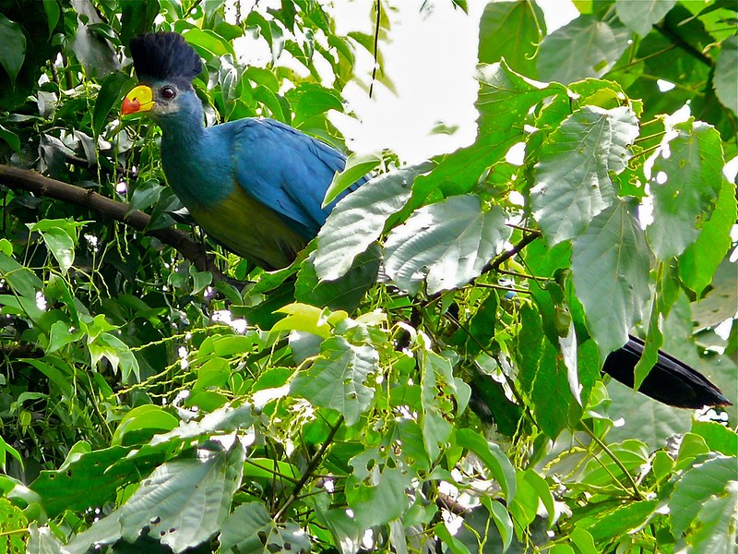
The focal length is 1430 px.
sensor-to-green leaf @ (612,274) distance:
5 ft
